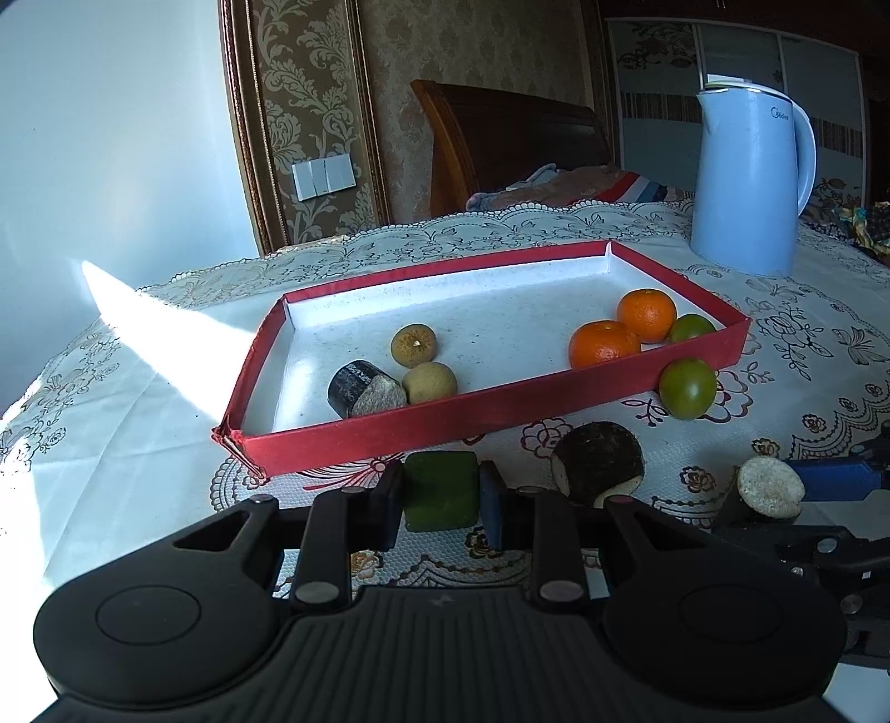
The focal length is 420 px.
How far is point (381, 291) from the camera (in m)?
0.349
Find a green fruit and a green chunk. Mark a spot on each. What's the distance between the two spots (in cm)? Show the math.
Green fruit: pixel (687, 385), depth ~ 19.0 cm
Green chunk: pixel (440, 480), depth ~ 14.4 cm
Difference across the image ~ 13.3 cm
Depth difference = 19.0 - 14.4 = 4.6 cm
Distance = sqrt(difference across the image**2 + depth difference**2) = sqrt(13.3**2 + 4.6**2) = 14.1 cm
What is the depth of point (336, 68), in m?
0.801
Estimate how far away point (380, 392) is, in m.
0.204
